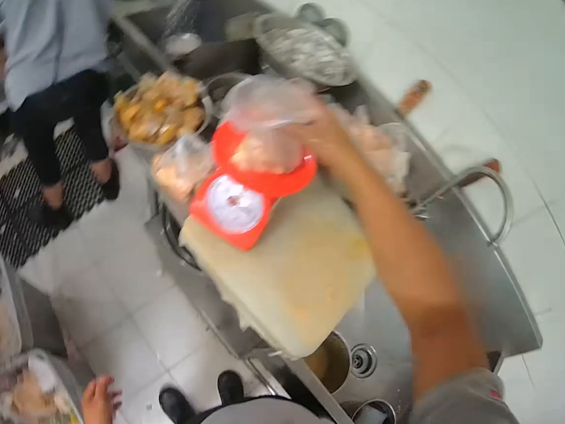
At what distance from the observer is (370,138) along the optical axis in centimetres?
65.3

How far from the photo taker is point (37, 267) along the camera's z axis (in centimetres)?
106.1

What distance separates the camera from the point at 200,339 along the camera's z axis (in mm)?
1191

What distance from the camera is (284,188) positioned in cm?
47.4

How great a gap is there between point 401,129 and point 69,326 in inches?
57.33

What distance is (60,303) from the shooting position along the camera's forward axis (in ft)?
3.353

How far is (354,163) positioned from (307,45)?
1.729 feet

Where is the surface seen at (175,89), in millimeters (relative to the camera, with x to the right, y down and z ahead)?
(-223, -270, 583)

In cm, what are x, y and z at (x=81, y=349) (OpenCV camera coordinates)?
(-87.3, 58.2, 99.3)

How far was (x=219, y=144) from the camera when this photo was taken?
454 mm

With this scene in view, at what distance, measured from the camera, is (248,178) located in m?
0.462

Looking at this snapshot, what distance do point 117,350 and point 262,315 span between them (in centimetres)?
94.7

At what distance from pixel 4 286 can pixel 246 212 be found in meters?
0.857

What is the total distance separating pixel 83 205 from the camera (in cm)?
127.7

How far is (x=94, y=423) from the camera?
1.022ft

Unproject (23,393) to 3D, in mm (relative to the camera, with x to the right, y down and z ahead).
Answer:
(-747, 510, 501)
